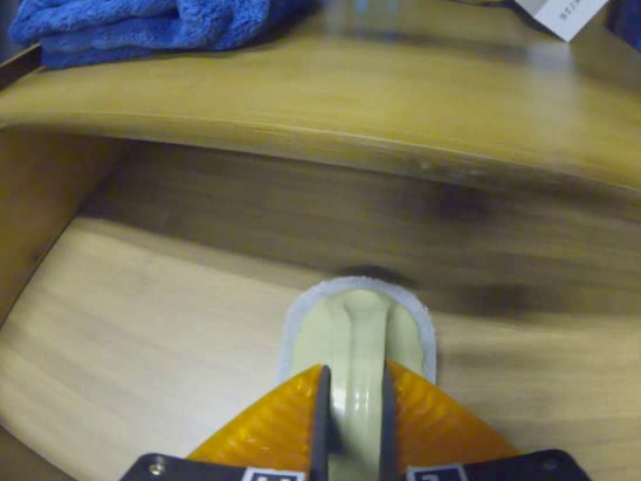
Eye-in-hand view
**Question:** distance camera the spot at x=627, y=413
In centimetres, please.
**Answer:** 14.5 cm

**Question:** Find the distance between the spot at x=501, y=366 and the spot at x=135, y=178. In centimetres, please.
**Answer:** 30.7 cm

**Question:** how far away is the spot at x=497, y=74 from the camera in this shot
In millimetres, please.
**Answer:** 145 mm

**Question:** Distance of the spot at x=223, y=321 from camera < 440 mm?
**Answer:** yep

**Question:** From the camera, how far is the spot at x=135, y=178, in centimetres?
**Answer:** 29.0 cm

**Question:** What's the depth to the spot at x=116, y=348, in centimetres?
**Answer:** 19.9 cm

